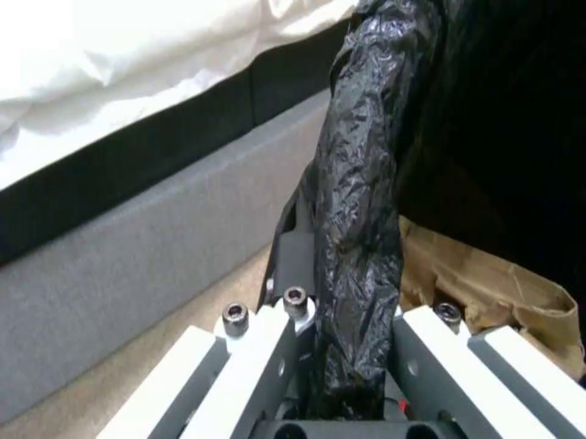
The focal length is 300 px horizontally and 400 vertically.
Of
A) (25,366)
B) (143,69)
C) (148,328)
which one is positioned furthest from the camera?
(148,328)

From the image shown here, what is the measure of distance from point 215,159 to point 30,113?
0.254m

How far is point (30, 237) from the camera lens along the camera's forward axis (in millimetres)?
331

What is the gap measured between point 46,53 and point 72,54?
20 mm

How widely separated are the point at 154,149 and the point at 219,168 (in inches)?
4.17

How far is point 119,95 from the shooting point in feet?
1.043

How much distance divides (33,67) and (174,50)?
133mm

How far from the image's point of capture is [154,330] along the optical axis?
49.7 centimetres

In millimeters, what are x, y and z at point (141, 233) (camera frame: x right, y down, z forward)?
(-220, 13, 426)

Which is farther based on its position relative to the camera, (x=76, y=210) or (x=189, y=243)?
(x=189, y=243)

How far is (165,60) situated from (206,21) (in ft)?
0.197

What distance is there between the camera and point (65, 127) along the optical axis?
0.919 ft

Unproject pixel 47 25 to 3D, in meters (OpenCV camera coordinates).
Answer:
(-0.202, -0.120, 0.242)

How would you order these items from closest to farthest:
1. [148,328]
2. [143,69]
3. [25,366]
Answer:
[143,69] → [25,366] → [148,328]

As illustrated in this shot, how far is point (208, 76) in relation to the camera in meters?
0.397

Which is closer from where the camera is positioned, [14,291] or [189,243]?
[14,291]

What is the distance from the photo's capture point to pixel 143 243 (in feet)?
1.419

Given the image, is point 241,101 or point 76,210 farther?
point 241,101

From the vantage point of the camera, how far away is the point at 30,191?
315 mm

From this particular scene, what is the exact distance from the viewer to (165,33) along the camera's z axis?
32.0 cm

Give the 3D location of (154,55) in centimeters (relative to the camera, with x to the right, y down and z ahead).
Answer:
(-15.2, -13.4, 32.1)

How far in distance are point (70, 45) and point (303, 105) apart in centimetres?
43.4

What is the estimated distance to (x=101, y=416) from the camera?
0.409 meters
